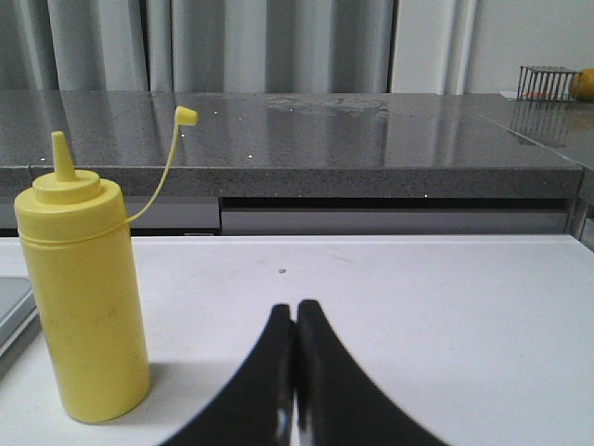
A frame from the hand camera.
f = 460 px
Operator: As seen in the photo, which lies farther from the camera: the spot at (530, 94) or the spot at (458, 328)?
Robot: the spot at (530, 94)
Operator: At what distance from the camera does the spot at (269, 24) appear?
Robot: roughly 108.2 centimeters
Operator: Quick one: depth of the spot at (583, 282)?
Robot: roughly 50.4 centimeters
